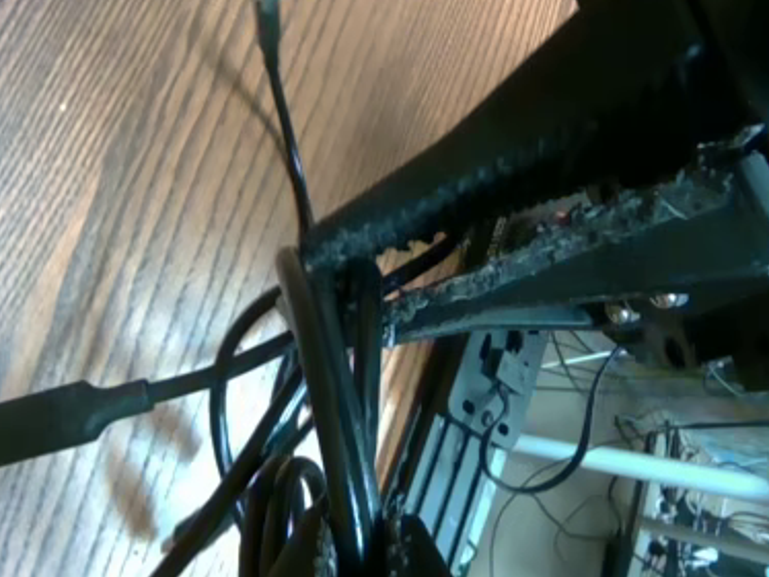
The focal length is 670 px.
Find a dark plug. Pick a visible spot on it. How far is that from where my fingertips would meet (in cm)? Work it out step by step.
Where the fingertips would meet: at (367, 543), depth ~ 9.5 cm
Dark plug: at (46, 421), depth ~ 23.4 cm
Forward = object depth - fingertip depth = 23.4 - 9.5 = 13.9 cm
Right of the fingertips ~ -11.4 cm
Down from the fingertips ~ 0.7 cm
Distance = sqrt(forward**2 + right**2 + down**2) = sqrt(13.9**2 + (-11.4)**2 + 0.7**2) = 18.0 cm
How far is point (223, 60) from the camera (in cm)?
29.2
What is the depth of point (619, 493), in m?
2.19
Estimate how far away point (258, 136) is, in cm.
30.5
